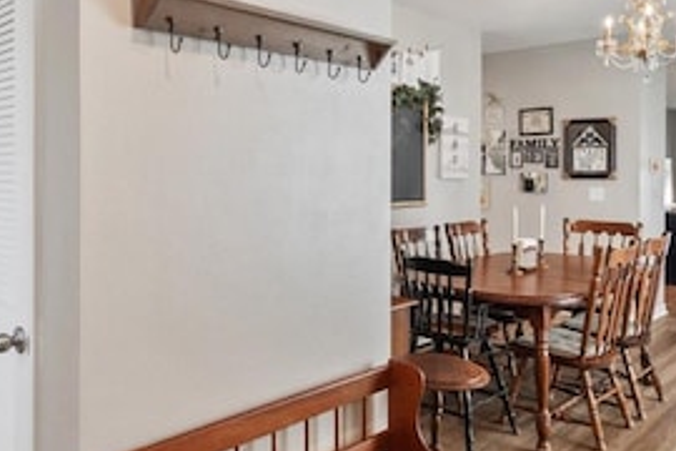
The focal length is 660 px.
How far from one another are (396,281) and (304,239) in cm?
207

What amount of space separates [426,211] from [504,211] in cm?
192

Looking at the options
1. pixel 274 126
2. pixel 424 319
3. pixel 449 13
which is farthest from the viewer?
pixel 449 13

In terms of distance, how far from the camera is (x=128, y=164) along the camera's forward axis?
1421mm

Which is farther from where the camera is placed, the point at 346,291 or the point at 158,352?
the point at 346,291

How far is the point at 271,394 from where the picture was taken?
1.81m

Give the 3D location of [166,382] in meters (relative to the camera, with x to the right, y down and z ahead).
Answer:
(-0.40, 0.35, 1.53)

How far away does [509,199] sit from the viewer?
6.63 metres

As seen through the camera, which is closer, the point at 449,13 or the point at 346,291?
the point at 346,291

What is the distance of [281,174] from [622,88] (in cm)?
502

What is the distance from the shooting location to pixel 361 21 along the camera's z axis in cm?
202

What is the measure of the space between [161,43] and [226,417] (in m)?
0.92

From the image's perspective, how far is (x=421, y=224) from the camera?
16.2 feet

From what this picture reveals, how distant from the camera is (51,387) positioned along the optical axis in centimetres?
149

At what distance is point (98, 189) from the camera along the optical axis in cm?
137

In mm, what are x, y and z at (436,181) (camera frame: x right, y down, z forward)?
(710, -355, 5083)

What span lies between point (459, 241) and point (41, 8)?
11.7ft

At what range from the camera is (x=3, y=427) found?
1.70 m

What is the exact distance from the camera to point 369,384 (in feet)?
6.81

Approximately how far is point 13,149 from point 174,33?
1.73 feet

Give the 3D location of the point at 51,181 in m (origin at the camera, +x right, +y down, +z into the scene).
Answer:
(-0.66, -0.10, 1.45)

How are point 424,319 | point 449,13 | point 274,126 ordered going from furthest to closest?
point 449,13 > point 424,319 > point 274,126

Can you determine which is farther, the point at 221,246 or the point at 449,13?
the point at 449,13
